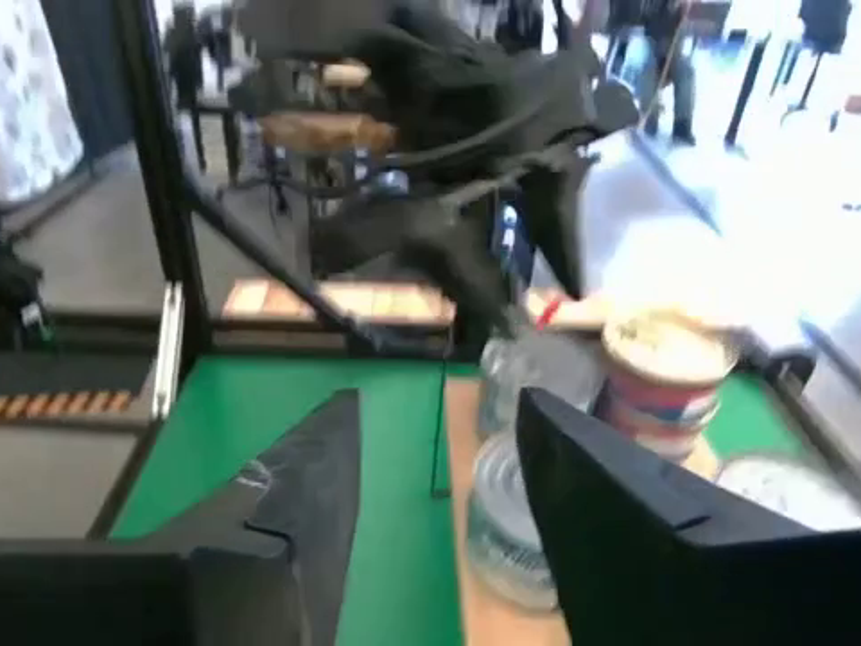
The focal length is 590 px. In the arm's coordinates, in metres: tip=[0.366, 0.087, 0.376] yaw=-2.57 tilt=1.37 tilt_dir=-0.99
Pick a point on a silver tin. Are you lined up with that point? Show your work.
Silver tin: at (508, 512)
Spot straight below the gripper: below the image
Gap right in the image ≈ 0.046 m
Gap up in the image ≈ 0.129 m
Image right, in the arm's axes = (cos(yaw), sin(yaw)) = (cos(-2.57), sin(-2.57)) = (-0.841, -0.541)
Image up, in the arm's axes = (-sin(yaw), cos(yaw)) = (0.541, -0.841)
Move = gap right × image right + gap up × image up = 0.046 × (-0.841, -0.541) + 0.129 × (0.541, -0.841) = (0.031, -0.133) m
New position = tip + move = (0.366, 0.087) + (0.031, -0.133) = (0.397, -0.046) m
Length of the move = √(0.031² + (-0.133)²) = 0.137 m
Lined up (within 0.02 m)? 0.137 ≥ 0.02, so no
